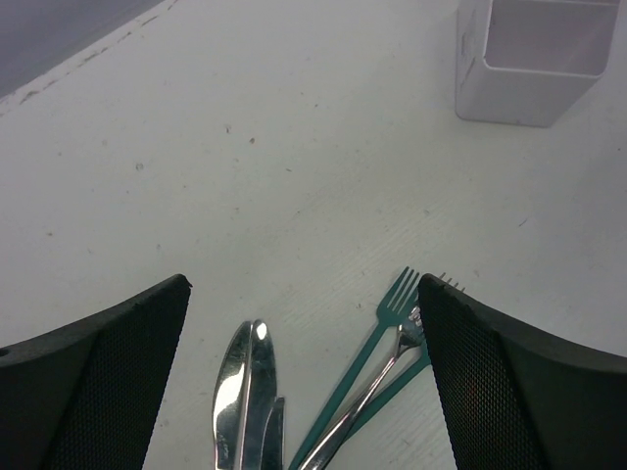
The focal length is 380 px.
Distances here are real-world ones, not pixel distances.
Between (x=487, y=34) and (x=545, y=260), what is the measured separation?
0.187 m

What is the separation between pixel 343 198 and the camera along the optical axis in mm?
342

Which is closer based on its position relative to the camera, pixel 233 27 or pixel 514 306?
pixel 514 306

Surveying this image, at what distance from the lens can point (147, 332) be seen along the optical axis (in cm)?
11.3

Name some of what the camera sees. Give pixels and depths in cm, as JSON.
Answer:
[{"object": "teal fork", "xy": [392, 308], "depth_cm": 31.0}, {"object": "shiny knives", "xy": [259, 387], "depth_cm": 29.5}, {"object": "silver fork", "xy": [371, 387], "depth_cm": 29.4}, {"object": "white container", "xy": [534, 59], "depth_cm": 33.7}]

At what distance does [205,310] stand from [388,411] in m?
0.166

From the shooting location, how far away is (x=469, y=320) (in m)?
0.102

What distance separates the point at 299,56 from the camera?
390 mm

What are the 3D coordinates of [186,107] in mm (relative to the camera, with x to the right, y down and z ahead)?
(-132, -129, 376)

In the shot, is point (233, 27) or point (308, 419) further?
point (233, 27)

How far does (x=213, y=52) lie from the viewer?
0.395 metres

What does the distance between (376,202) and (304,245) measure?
0.075 meters

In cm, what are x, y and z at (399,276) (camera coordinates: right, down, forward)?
(6.6, 3.2, 31.9)

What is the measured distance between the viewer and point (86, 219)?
0.344 meters

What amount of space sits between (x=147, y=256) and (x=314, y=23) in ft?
0.958

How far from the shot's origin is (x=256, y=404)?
29.1 cm

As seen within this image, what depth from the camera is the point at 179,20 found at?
1.341ft
